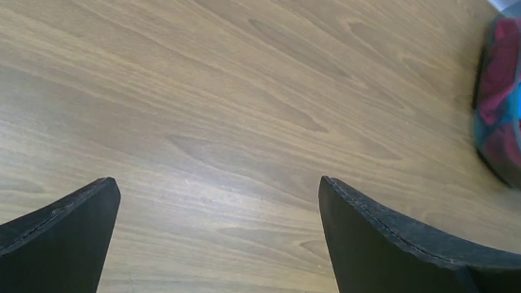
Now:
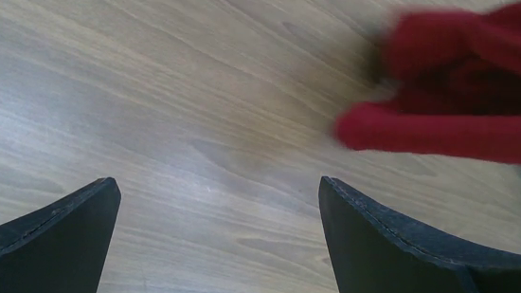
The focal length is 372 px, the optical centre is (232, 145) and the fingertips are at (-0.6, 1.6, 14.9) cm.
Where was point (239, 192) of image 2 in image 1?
[217, 184]
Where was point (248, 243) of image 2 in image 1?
[228, 232]
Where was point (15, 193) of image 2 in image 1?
out of view
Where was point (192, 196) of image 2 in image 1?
[172, 189]
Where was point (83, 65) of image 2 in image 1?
[56, 66]
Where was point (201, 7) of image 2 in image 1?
[169, 6]
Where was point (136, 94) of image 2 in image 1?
[111, 93]
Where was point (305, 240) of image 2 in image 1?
[283, 226]
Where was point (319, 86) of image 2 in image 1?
[287, 79]
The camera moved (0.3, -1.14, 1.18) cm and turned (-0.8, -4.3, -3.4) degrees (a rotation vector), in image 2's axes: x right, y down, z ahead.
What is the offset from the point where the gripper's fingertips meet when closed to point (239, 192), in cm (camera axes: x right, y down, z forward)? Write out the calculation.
Same point in image 1: (217, 184)
Lens distortion: small, but the point shifts too little to triangulate reliably
Depth ≈ 33.0 cm
Right of the camera = (x − centre x) × depth / focal length = (239 − 232) × 33.0 / 372 = 0.6 cm
Down from the camera = (y − centre y) × depth / focal length = (192 − 145) × 33.0 / 372 = 4.2 cm
From the fingertips = (right, down, depth) − fingertips = (0.6, 4.2, 33.0) − (-0.6, 1.6, 14.9) = (1.2, 2.6, 18.1) cm
Between the fingers? no
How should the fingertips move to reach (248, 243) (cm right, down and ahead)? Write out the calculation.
Same point in image 1: (228, 232)
Lens distortion: small
Corrected for the turn = (228, 232) rotated by (0.8, 4.3, 3.4) degrees = (251, 227)
Parallax in y = 227 − 243 = -16 px
Pixels from centre = 227 − 145 = 82 px
Depth = (focal length × move down − pixels from centre × move ahead) / parallax = (372 × (-1.14) − 82 × 1.18) / (-16) = (-424.08 − 96.76) / (-16) = -520.84 / (-16) = 32.6 cm
Right of the camera = (x − centre x) × depth / focal length = (248 − 232) × 32.6 / 372 = 1.4 cm
Down from the camera = (y − centre y) × depth / focal length = (243 − 145) × 32.6 / 372 = 8.6 cm
From the fingertips = (right, down, depth) − fingertips = (1.4, 8.6, 32.6) − (-0.6, 1.6, 14.9) = (2.0, 7.0, 17.7) cm
Between the fingers? no
